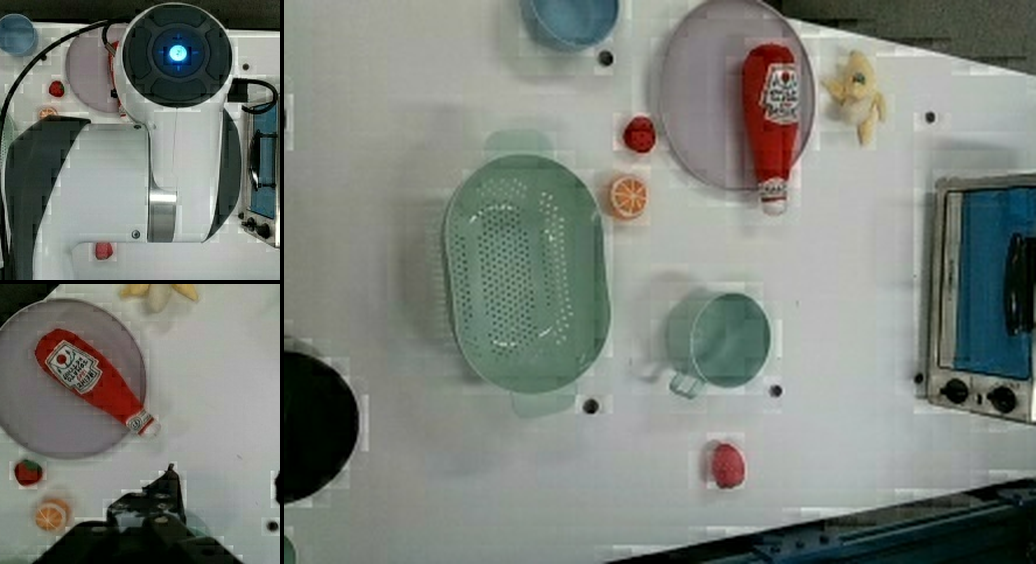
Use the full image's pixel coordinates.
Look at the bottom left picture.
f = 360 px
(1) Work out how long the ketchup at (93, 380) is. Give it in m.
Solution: Around 0.221 m, longest side.
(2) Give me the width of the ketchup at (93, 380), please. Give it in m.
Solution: Roughly 0.062 m.
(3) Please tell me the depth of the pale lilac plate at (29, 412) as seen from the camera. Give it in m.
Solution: 0.570 m, roughly.
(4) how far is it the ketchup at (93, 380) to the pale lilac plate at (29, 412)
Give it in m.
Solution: Straight line: 0.128 m.
